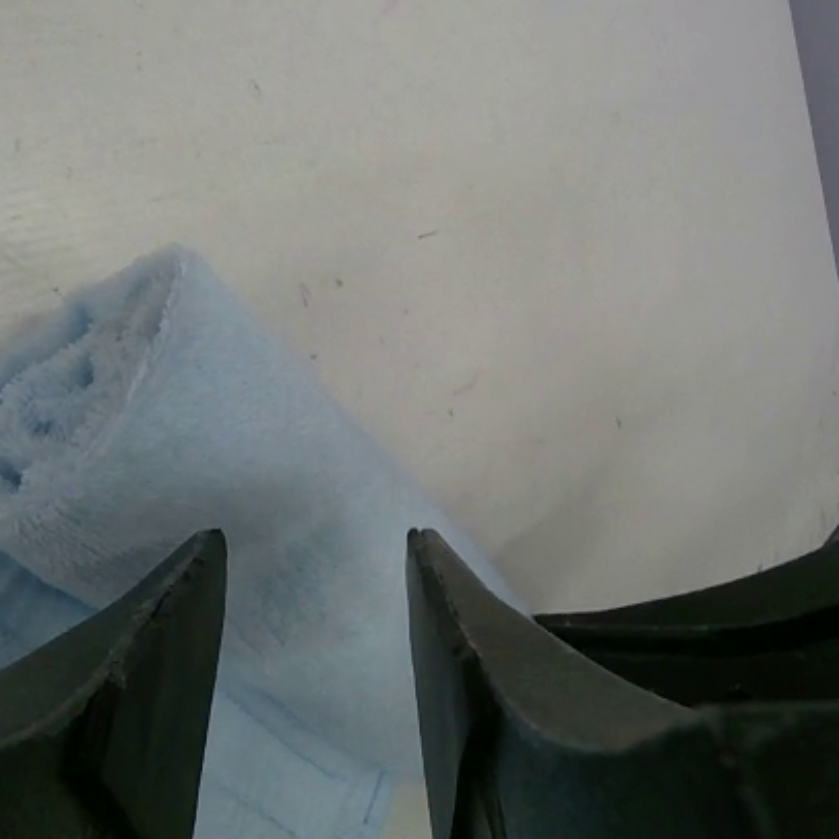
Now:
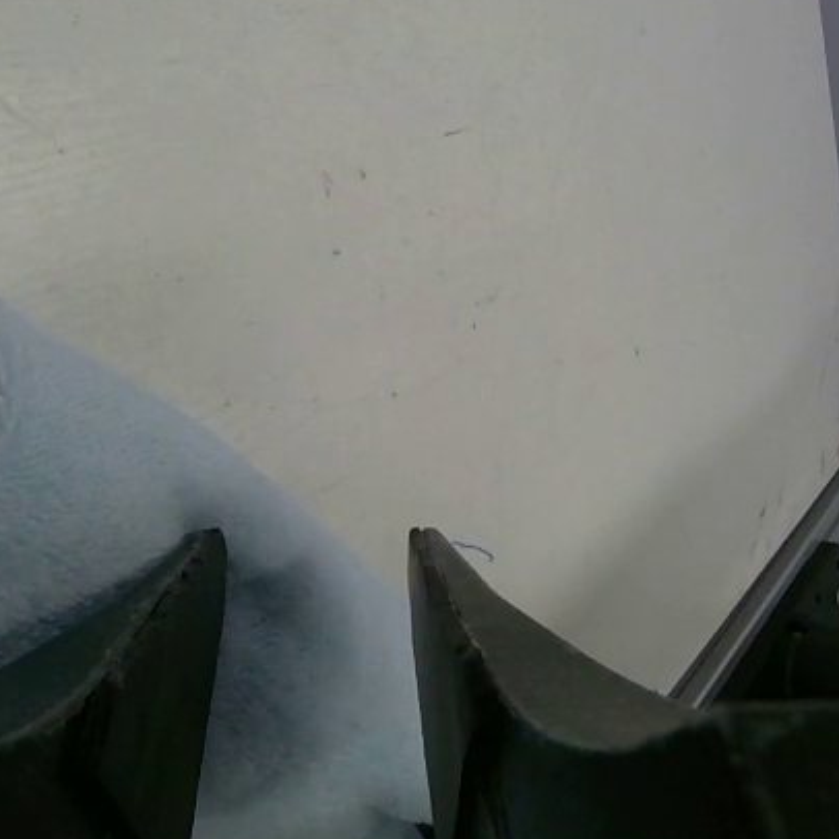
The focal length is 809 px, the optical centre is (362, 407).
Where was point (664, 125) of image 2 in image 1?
[641, 205]
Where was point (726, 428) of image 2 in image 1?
[716, 491]
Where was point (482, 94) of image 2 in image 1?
[455, 196]
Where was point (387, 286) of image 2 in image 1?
[364, 383]
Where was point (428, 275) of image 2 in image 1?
[405, 370]
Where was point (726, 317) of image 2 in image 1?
[712, 382]
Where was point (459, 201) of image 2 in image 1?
[434, 298]
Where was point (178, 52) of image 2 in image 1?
[162, 191]
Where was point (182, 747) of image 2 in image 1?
on the gripper
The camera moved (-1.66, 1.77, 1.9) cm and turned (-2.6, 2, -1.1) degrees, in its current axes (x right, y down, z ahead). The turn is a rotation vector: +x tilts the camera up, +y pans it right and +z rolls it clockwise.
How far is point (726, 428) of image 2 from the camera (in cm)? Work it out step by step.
Same point in image 1: (716, 491)
Lens distortion: small
Corrected for the turn = (716, 491) rotated by (2.6, -2, 1.1) degrees = (680, 459)
Parallax in x = 680 - 726 = -46 px
Pixels from centre = 680 - 362 = 318 px
Depth = (focal length · move right - pixels from centre · move ahead) / parallax = (809 · (-1.66) - 318 · 1.9) / (-46) = (-1342.94 - 604.2) / (-46) = -1947.14 / (-46) = 42.3 cm
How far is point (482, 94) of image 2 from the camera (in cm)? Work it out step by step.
Same point in image 1: (455, 196)
Lens distortion: small
Corrected for the turn = (455, 196) rotated by (2.6, -2, 1.1) degrees = (432, 159)
Parallax in y = 159 - 94 = 65 px
Pixels from centre = 159 - 407 = -248 px
Depth = (focal length · move down - pixels from centre · move ahead) / parallax = (809 · 1.77 - (-248) · 1.9) / 65 = (1431.93 - (-471.2)) / 65 = 1903.13 / 65 = 29.3 cm
